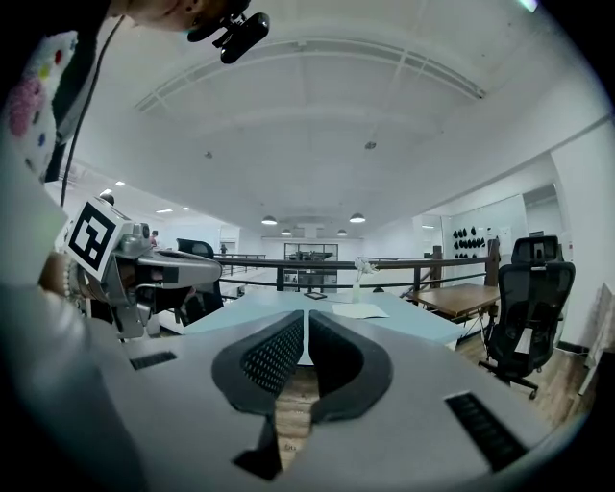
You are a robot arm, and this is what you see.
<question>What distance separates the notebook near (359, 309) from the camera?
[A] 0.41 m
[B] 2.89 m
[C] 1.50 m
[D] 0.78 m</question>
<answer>D</answer>
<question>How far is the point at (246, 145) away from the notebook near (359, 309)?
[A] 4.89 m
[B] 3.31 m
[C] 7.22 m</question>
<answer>B</answer>
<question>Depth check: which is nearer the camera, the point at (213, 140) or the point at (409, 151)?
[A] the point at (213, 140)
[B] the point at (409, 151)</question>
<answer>A</answer>
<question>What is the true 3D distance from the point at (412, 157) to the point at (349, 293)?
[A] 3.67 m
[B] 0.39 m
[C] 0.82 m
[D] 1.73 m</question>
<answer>A</answer>
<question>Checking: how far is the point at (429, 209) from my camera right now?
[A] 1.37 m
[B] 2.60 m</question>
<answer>B</answer>
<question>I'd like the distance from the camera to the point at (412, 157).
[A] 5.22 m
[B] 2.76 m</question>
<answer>B</answer>
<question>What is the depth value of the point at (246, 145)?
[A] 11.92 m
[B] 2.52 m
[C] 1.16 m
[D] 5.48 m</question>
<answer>B</answer>
